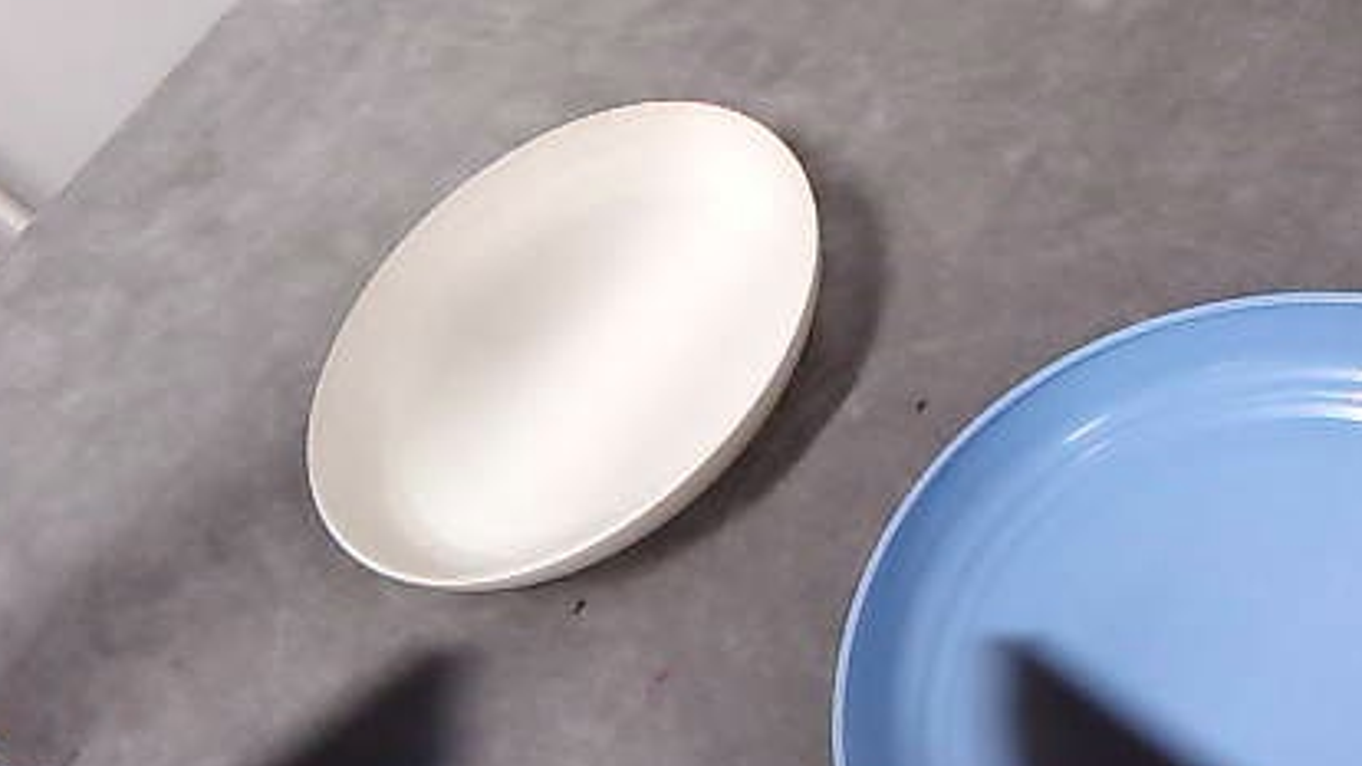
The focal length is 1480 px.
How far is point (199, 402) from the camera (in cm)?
61.5
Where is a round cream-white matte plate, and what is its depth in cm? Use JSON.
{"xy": [580, 333], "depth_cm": 52.6}
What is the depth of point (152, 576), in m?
0.561
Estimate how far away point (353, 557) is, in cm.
51.8
